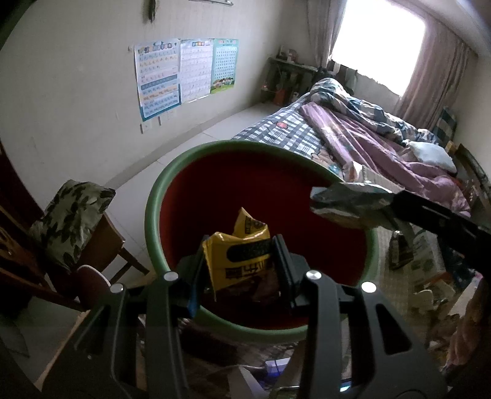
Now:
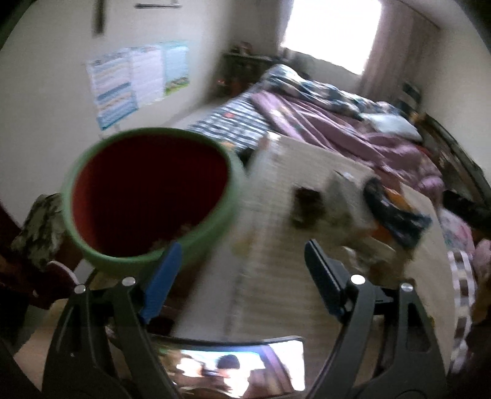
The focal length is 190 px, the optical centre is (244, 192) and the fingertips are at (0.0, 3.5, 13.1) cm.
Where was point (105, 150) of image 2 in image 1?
[195, 161]
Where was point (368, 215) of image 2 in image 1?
[441, 259]
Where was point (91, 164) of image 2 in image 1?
[181, 175]
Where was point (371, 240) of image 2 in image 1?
[442, 283]
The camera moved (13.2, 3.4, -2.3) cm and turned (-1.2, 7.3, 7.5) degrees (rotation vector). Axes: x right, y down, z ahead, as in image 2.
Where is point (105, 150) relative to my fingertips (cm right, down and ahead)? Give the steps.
In image 1: (195, 161)
Lens distortion: too large to triangulate
Depth by eye: about 23.3 cm
Right of the camera: about -22.0 cm
Down from the camera: about -6.7 cm
Offset = (right, down, depth) - fingertips = (-22.0, -6.7, 23.3) - (0.0, 3.5, 13.1) = (-22.0, -10.2, 10.2) cm
If I closed now, would that point be between the fingertips? no
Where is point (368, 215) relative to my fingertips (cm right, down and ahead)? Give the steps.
In image 1: (441, 259)
Lens distortion: too large to triangulate
Depth by eye: about 21.9 cm
Right of the camera: about 17.1 cm
Down from the camera: about 3.1 cm
Offset = (right, down, depth) - fingertips = (17.1, 3.1, 21.9) - (0.0, 3.5, 13.1) = (17.1, -0.4, 8.8) cm
If I closed now, would that point be between the fingertips? no
